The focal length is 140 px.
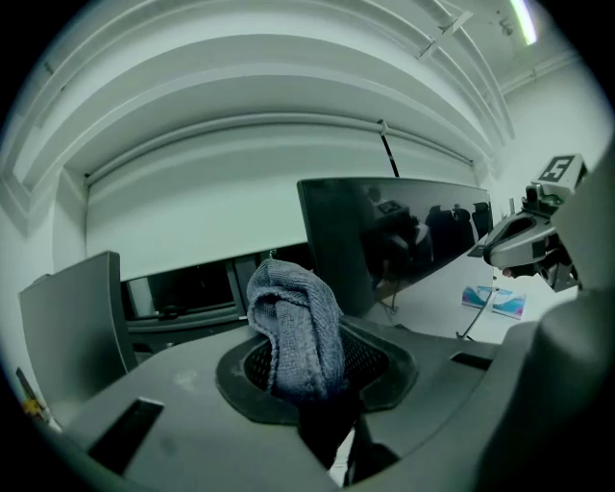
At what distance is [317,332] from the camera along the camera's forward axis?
82 mm

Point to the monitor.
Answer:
[413, 241]

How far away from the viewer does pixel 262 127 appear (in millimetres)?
515

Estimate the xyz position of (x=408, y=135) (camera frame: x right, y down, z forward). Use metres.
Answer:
(0.663, -0.730, 0.719)

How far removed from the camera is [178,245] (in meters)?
0.423

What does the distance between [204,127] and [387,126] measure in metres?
0.979

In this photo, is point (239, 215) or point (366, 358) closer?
point (366, 358)

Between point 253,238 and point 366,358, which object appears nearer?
point 366,358

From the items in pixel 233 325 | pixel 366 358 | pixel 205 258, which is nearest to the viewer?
pixel 366 358

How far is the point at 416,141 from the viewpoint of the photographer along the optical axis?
0.762 metres

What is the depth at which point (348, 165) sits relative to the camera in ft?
2.003

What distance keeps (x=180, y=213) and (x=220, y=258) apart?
23.2cm

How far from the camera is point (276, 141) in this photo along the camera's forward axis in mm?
530

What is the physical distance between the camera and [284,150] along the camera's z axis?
21.18 inches

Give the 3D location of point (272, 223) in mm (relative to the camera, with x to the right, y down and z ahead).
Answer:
(-135, -80, 518)

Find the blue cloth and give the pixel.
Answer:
(299,328)

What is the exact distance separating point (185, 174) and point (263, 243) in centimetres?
42.4

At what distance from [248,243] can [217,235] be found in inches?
4.54

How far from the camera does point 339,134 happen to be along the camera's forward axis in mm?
609
